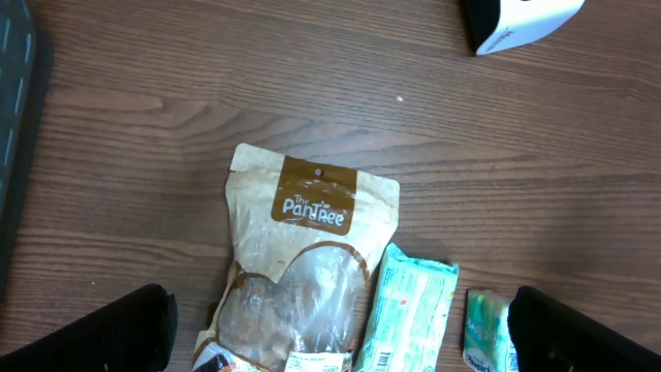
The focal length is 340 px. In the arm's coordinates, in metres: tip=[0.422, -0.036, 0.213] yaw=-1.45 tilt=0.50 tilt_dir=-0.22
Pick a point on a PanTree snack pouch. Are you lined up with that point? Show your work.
PanTree snack pouch: pixel (315, 211)
Spot straight below the gripper: (288, 229)
Gap right in the picture ≈ 0.023 m
Gap up in the picture ≈ 0.015 m
Picture right, in the arm's axes = (cos(yaw), sin(yaw)) = (cos(-1.45), sin(-1.45)) = (0.121, -0.993)
Picture up, in the arm's axes = (-sin(yaw), cos(yaw)) = (0.993, 0.121)
Move = gap right * picture right + gap up * picture up = 0.023 * (0.121, -0.993) + 0.015 * (0.993, 0.121) = (0.018, -0.021) m
Goal = tip + move = (0.422, -0.036) + (0.018, -0.021) = (0.440, -0.057) m
Distance to move = sqrt(0.018^2 + (-0.021)^2) = 0.028 m
Lined up (within 0.02 m)? 0.028 >= 0.02, so no
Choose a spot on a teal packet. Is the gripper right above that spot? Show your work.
Teal packet: pixel (416, 287)
Spot straight below the gripper: (288, 229)
Gap right in the picture ≈ 0.116 m
Gap up in the picture ≈ -0.054 m
Picture right, in the arm's axes = (cos(yaw), sin(yaw)) = (cos(-1.45), sin(-1.45)) = (0.121, -0.993)
Picture up, in the arm's axes = (-sin(yaw), cos(yaw)) = (0.993, 0.121)
Move = gap right * picture right + gap up * picture up = 0.116 * (0.121, -0.993) + (-0.054) * (0.993, 0.121) = (-0.040, -0.122) m
Goal = tip + move = (0.422, -0.036) + (-0.040, -0.122) = (0.382, -0.158) m
Distance to move = sqrt((-0.040)^2 + (-0.122)^2) = 0.128 m
Lined up (within 0.02 m)? 0.128 >= 0.02, so no
